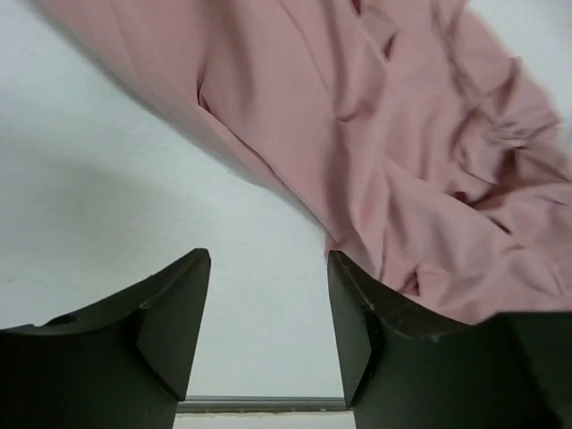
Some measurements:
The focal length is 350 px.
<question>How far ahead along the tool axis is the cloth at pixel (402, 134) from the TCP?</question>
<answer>Roughly 245 mm ahead of the tips.</answer>
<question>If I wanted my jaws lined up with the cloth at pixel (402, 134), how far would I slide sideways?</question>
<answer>Approximately 144 mm to the right.</answer>
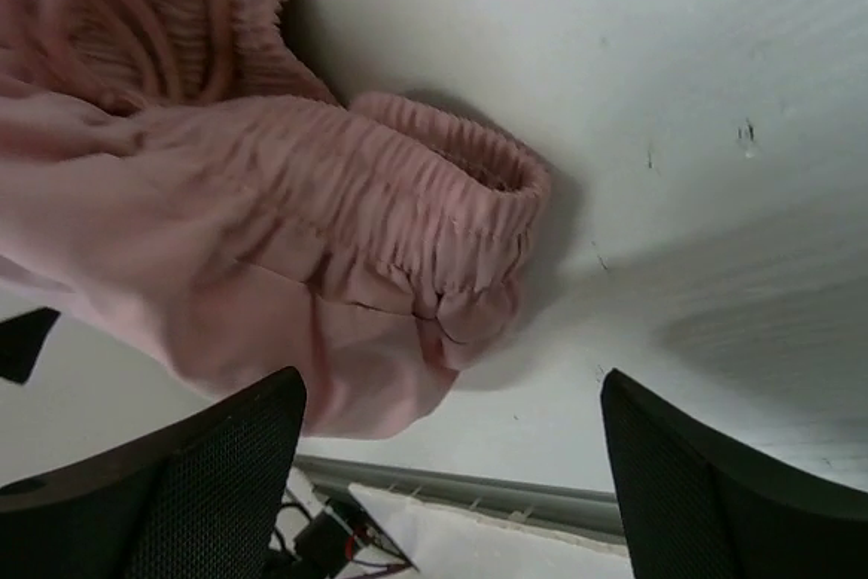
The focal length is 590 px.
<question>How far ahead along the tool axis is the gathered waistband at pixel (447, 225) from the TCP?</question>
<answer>Roughly 23 mm ahead of the tips.</answer>
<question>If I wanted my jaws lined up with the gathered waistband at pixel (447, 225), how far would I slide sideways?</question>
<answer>Approximately 1 mm to the left.</answer>
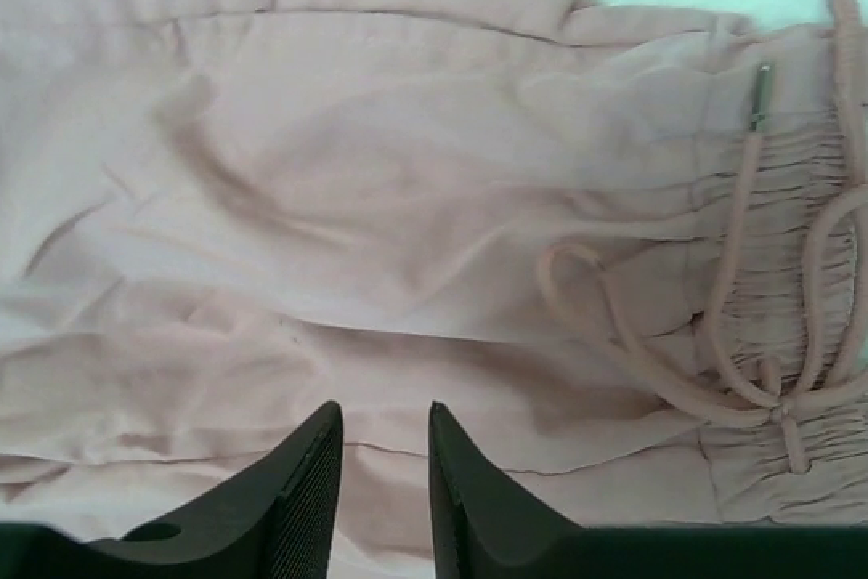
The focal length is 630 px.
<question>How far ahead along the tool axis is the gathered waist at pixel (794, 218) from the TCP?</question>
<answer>Roughly 61 mm ahead of the tips.</answer>
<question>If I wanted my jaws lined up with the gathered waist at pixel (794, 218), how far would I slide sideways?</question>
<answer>Approximately 118 mm to the right.</answer>
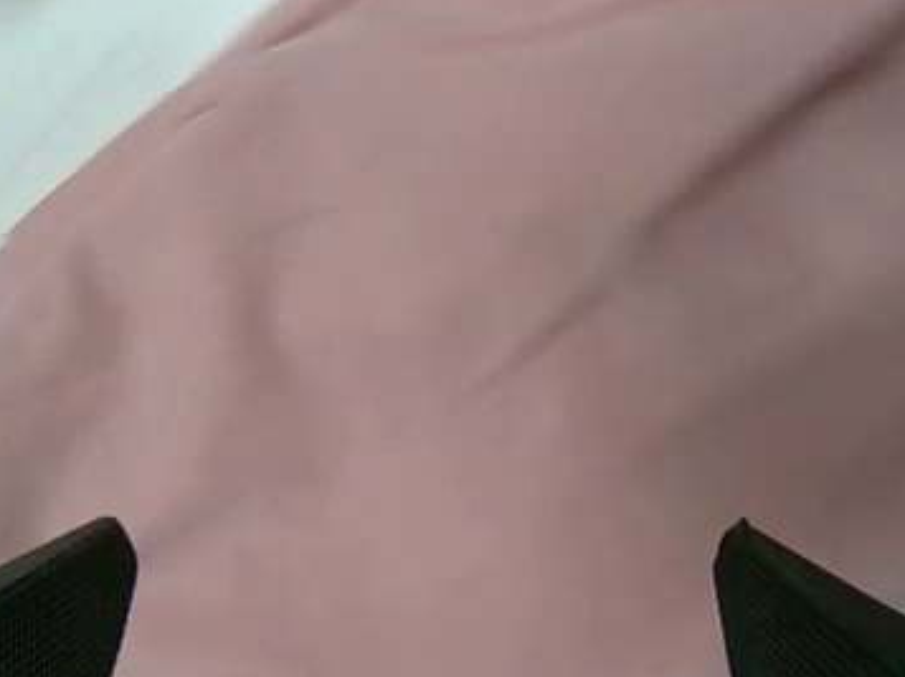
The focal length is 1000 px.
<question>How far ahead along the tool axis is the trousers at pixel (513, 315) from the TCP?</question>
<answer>Roughly 101 mm ahead of the tips.</answer>
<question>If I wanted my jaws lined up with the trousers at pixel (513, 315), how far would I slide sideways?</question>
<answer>Approximately 19 mm to the right.</answer>
